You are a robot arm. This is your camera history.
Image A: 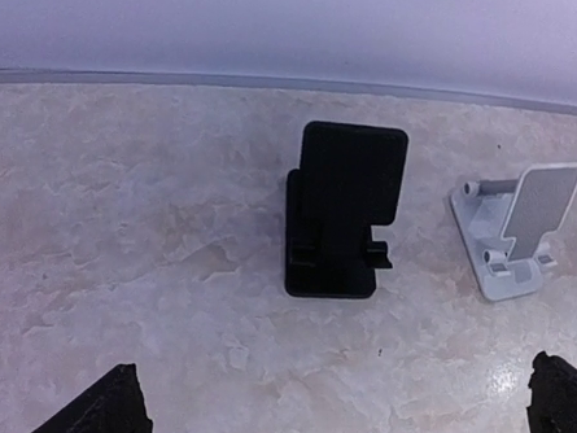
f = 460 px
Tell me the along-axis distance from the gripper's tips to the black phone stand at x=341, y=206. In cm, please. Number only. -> 19.6
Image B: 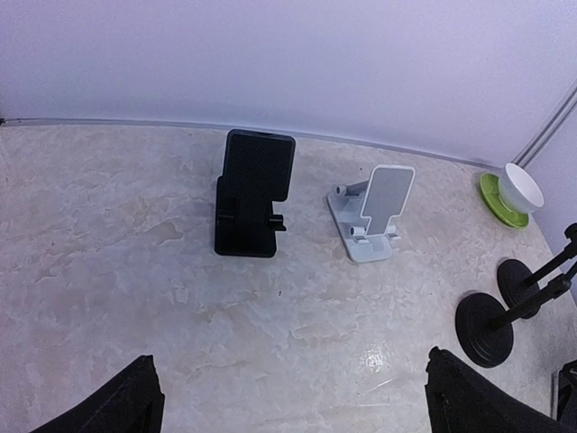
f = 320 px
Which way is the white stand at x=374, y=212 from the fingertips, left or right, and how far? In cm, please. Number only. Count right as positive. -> 10.1
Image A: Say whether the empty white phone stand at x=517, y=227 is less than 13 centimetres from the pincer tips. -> No.
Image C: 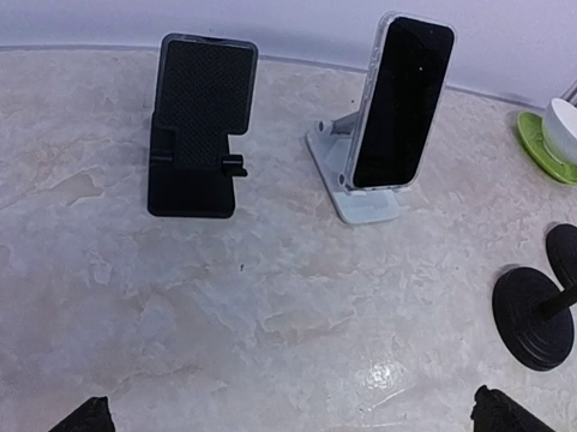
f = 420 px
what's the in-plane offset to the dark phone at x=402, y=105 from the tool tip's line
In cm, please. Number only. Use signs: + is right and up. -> [9.0, 2.3]
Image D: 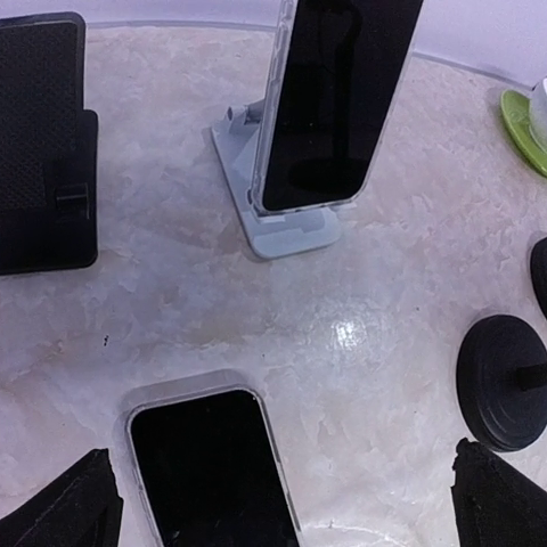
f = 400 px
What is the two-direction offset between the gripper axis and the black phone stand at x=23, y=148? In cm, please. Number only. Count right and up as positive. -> [-11.7, 7.2]
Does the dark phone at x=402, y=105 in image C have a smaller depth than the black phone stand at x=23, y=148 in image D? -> No.
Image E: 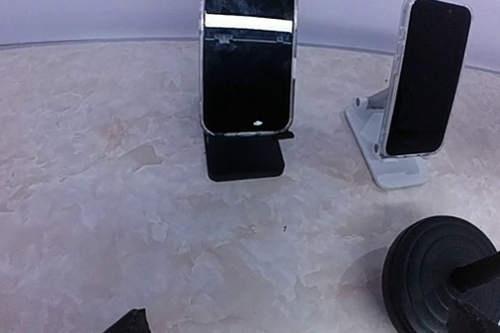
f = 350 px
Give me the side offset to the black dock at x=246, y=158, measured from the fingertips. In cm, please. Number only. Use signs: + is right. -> -4.5
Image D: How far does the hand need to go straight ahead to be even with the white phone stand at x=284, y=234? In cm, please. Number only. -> 17.9
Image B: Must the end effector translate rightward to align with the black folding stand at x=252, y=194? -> No.
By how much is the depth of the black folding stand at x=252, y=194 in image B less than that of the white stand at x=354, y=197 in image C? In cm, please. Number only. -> 6.6
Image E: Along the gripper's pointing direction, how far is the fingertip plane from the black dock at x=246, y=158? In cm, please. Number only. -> 22.2
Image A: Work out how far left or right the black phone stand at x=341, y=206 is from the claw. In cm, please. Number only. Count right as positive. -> 0.6
